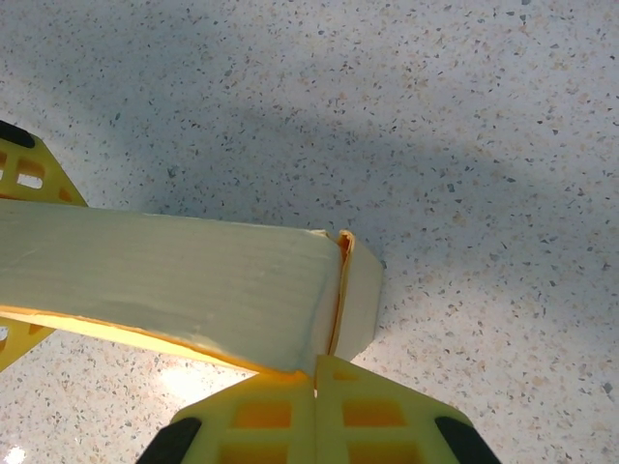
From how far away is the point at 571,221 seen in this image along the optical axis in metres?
0.18

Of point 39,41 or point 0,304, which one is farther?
point 39,41

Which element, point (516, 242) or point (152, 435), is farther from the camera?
point (152, 435)

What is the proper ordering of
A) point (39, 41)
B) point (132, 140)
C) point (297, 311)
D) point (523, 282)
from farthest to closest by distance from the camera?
point (39, 41) > point (132, 140) > point (523, 282) > point (297, 311)

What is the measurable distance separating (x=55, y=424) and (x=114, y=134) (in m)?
0.19

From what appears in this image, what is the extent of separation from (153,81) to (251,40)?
74 millimetres

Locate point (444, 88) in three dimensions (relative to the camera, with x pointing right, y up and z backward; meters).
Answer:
(0.071, 0.079, -0.201)

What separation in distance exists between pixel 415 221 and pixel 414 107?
2.47 inches

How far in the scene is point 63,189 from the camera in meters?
0.16

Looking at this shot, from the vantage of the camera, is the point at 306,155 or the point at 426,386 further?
the point at 306,155

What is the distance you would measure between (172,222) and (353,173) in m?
0.12

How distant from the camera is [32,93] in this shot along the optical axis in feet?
0.94

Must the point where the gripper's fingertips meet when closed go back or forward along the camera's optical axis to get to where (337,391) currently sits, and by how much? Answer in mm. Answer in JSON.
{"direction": "back", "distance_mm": 20}

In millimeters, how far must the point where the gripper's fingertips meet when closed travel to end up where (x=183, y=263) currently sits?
45

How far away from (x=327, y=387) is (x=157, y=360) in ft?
0.60

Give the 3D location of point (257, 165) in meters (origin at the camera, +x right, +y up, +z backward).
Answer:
(-0.031, 0.042, -0.225)

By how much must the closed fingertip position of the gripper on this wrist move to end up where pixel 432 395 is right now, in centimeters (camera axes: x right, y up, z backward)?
(5.8, -4.3, -8.9)

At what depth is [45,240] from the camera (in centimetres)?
11.4

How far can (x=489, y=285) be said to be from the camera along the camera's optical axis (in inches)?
7.17

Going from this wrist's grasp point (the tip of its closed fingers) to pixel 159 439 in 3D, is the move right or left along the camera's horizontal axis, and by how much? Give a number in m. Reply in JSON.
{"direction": "left", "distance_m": 0.025}

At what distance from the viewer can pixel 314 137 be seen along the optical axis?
217 mm

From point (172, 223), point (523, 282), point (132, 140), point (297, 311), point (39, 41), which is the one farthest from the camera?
point (39, 41)

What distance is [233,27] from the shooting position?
243 mm

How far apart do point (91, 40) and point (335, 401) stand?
12.51 inches

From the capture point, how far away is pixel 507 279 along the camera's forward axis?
0.18 metres

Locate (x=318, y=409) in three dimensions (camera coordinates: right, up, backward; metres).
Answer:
(0.001, -0.030, -0.066)

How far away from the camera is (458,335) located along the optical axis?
0.18 metres
